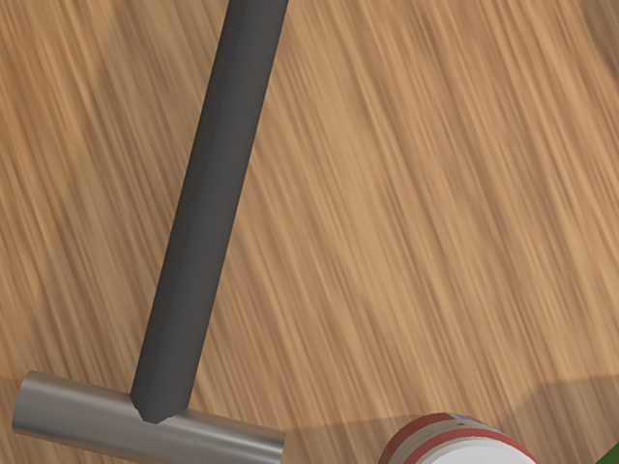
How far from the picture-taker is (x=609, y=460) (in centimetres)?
48.5

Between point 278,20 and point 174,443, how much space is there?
0.181 m

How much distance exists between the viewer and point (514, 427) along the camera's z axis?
0.500 meters

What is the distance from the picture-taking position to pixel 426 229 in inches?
19.95

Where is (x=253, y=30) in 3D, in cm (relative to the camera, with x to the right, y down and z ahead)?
(-2.3, -8.4, 48.8)

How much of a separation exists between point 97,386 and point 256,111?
133mm

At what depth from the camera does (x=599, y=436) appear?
0.500m

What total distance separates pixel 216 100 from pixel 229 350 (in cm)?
10.7

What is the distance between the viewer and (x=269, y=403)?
1.642 ft

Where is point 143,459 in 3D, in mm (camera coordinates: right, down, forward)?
(-68, 93, 478)

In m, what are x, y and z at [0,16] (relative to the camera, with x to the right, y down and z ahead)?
(-0.136, -0.095, 0.514)

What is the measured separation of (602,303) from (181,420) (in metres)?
0.187

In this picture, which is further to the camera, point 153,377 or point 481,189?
point 481,189

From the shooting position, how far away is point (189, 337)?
0.479m

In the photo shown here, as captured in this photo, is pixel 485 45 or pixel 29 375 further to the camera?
pixel 485 45

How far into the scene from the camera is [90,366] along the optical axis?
19.76 inches

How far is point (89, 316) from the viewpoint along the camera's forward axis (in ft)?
1.652

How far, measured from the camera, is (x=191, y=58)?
1.682 ft

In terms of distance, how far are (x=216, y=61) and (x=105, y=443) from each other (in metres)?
0.165

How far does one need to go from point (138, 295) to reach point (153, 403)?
0.052 m
